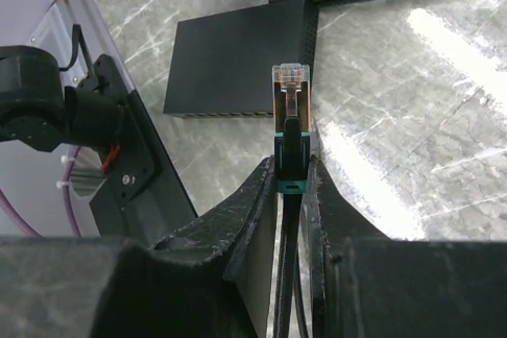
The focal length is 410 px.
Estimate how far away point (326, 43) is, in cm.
35.8
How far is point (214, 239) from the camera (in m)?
0.077
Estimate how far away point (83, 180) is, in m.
0.494
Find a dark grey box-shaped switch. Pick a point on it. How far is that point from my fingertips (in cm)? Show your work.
Where the fingertips would meet: pixel (292, 168), depth: about 14.9 cm
Dark grey box-shaped switch: pixel (226, 54), depth: about 38.3 cm
Ahead = object depth - fingertip depth = 38.3 - 14.9 = 23.4 cm
Right of the fingertips: about -7.0 cm
Down from the fingertips: about -7.7 cm
Total distance = sqrt(ahead^2 + right^2 + down^2) = sqrt(23.4^2 + (-7.0)^2 + (-7.7)^2) = 25.6 cm
